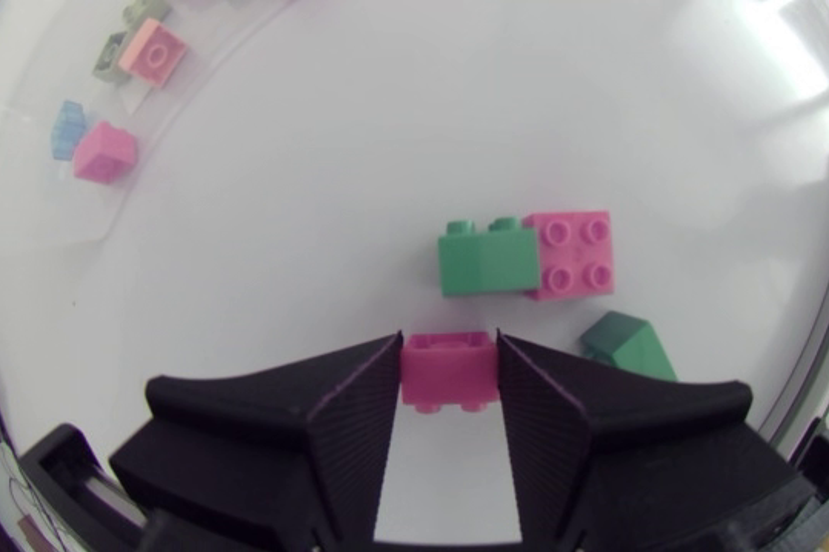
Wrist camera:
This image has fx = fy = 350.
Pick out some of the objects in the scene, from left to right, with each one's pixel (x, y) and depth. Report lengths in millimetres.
1. green toy brick: [505, 257], 108 mm
2. green toy brick: [620, 340], 112 mm

